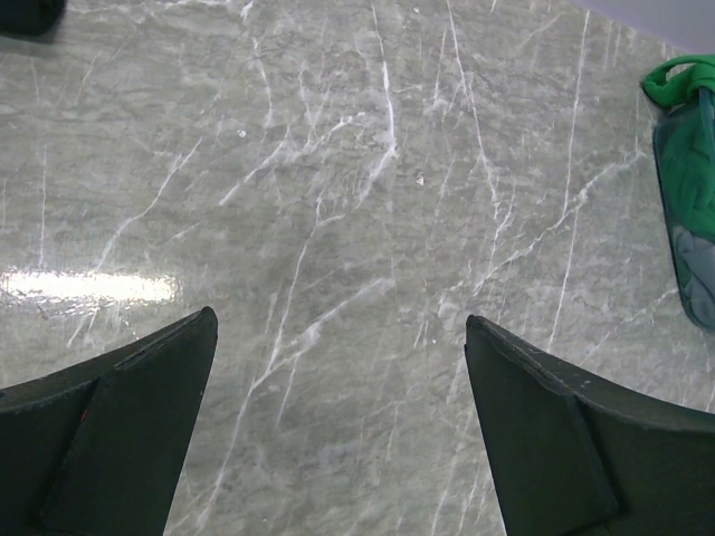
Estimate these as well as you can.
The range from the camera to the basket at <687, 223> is 22 inches.
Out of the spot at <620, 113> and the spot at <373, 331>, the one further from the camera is the spot at <620, 113>.
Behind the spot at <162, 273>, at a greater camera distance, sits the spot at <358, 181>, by 3 inches.
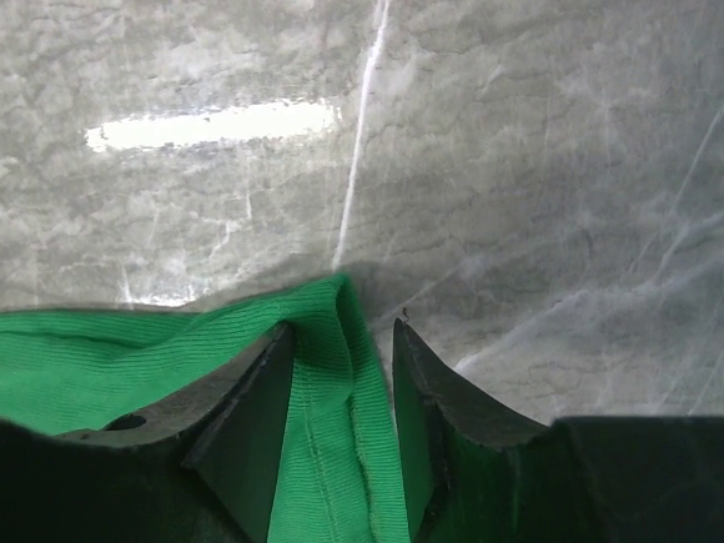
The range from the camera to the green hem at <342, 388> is 7 inches.
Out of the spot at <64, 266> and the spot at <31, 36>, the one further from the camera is the spot at <64, 266>.
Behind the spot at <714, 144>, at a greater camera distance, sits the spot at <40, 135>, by 1 inch.
